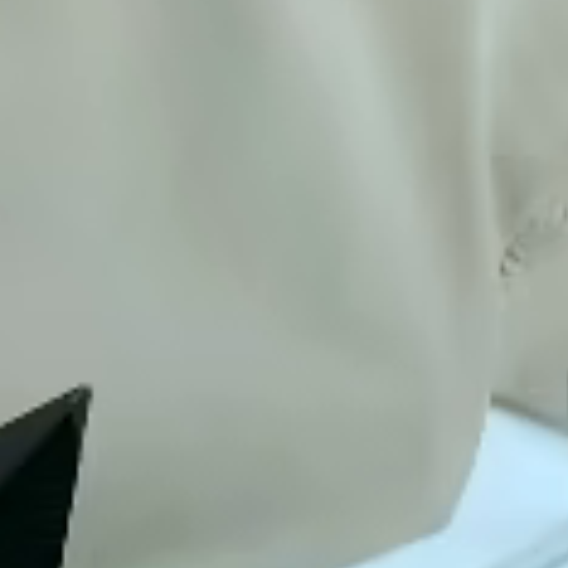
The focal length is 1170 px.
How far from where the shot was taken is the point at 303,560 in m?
0.39

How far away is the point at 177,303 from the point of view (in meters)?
0.34

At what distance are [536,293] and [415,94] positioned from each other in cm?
8.4

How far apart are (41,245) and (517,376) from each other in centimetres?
16.2

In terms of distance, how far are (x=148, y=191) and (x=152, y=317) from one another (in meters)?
0.04

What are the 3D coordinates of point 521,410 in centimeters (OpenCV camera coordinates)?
(7.9, 4.2, 38.7)

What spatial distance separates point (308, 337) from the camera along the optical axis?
358mm

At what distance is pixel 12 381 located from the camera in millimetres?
337

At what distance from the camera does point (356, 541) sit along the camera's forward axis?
0.39 m

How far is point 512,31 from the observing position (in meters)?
0.36

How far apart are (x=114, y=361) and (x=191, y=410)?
0.03 metres

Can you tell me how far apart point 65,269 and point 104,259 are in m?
0.01

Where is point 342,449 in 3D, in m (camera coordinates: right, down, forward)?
(0.019, 0.053, 0.377)

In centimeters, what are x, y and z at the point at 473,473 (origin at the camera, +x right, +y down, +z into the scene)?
(6.3, 6.3, 39.0)

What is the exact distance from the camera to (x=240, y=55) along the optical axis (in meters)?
0.31

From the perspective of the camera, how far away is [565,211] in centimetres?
37.9

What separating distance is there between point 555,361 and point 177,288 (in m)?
0.13

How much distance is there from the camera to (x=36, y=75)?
0.987ft
